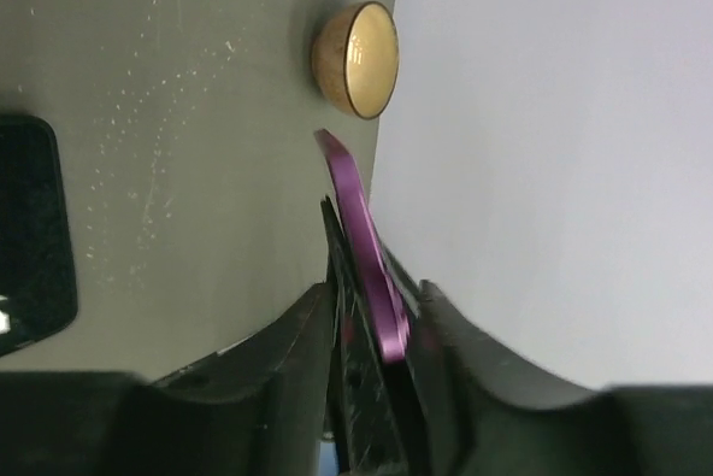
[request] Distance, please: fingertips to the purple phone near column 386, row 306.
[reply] It measures 0.7 cm.
